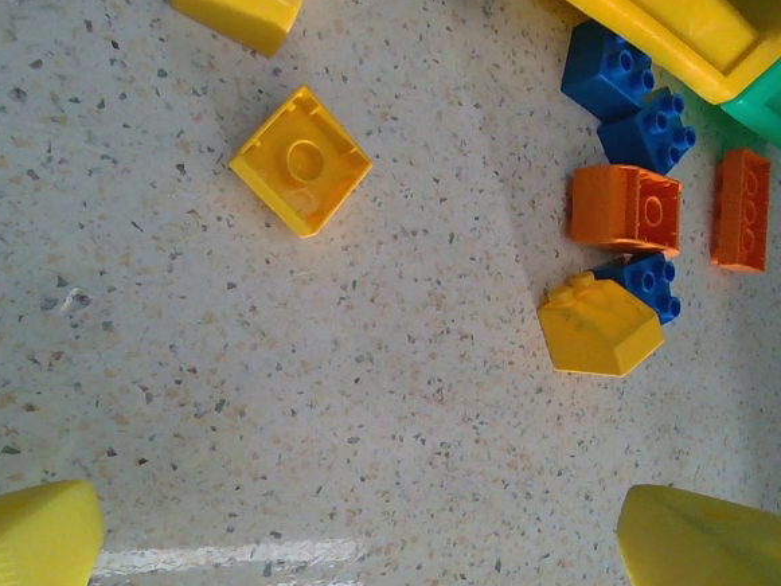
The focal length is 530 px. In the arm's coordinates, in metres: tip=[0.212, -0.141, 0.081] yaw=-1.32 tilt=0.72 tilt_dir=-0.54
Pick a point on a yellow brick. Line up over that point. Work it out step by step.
Yellow brick: at (301, 160)
Spot straight below the gripper: (230, 436)
Error right in the picture ≈ 0.016 m
Error up in the picture ≈ 0.081 m
Picture right, in the arm's axes = (cos(yaw), sin(yaw)) = (cos(-1.32), sin(-1.32)) = (0.248, -0.969)
Picture up, in the arm's axes = (-sin(yaw), cos(yaw)) = (0.969, 0.248)
Move = error right × picture right + error up × picture up = 0.016 × (0.248, -0.969) + 0.081 × (0.969, 0.248) = (0.082, 0.005) m
Target = tip + move = (0.212, -0.141) + (0.082, 0.005) = (0.294, -0.136) m
Distance to move = √(0.082² + 0.005²) = 0.082 m
Lined up before the move (within 0.02 m)? 0.082 ≥ 0.02, so no
